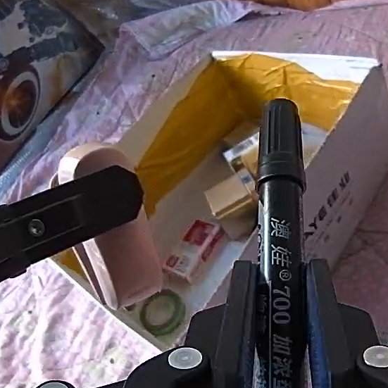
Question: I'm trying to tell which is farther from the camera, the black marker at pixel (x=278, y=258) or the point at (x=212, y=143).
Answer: the point at (x=212, y=143)

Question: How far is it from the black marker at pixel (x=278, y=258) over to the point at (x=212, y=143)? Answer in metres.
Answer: 0.434m

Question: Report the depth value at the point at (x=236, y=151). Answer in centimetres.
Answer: 46.5cm

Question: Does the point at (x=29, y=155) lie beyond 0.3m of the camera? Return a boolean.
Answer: true

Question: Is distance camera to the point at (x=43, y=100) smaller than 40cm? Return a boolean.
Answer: false

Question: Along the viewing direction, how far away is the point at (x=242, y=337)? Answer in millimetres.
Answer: 88mm

